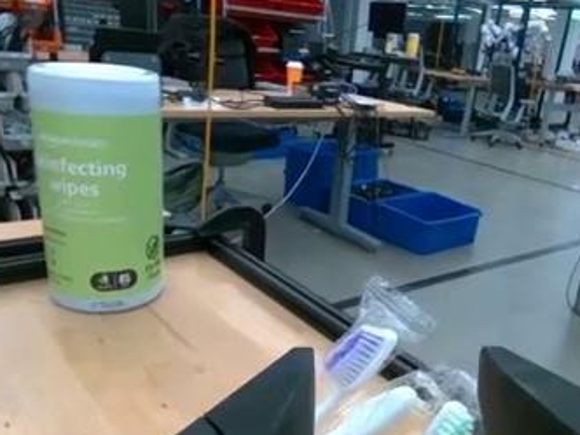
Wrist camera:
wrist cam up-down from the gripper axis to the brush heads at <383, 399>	60 mm down
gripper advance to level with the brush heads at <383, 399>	81 mm
